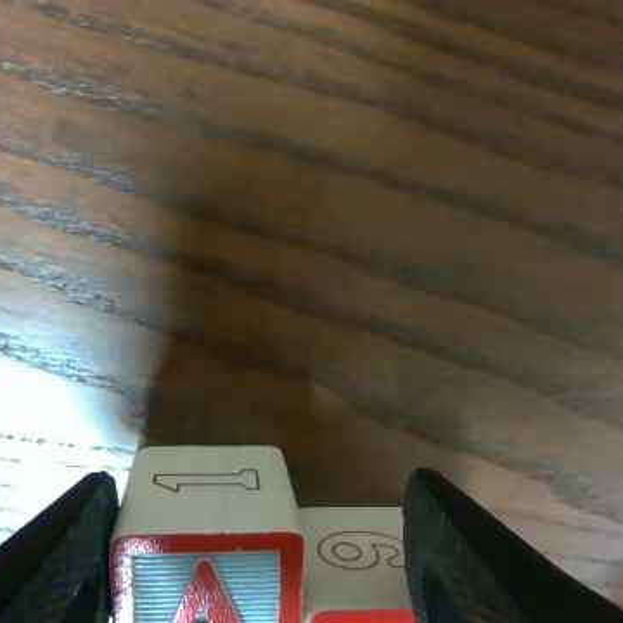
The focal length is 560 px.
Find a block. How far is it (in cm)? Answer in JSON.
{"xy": [208, 535], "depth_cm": 8.7}
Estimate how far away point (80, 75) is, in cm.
9.7
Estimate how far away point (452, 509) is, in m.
0.077
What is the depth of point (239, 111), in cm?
10.0
